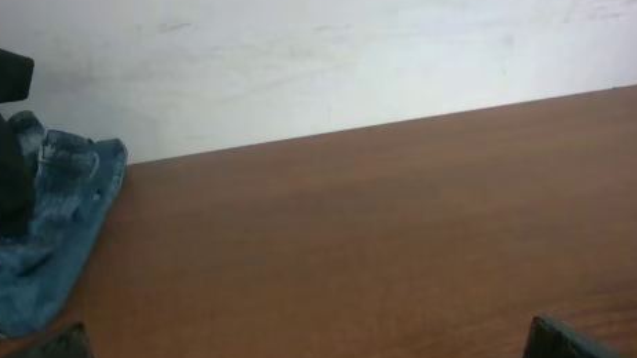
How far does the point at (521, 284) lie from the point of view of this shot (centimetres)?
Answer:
Roughly 35.2 centimetres from the viewpoint.
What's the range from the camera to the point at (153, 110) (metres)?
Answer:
That's 0.581 metres.
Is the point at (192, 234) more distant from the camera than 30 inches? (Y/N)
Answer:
N
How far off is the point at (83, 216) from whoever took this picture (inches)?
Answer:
The point at (83, 216) sits about 17.1 inches away.
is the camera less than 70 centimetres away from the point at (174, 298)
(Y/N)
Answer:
Y
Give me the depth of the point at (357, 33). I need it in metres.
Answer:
About 0.590 metres.
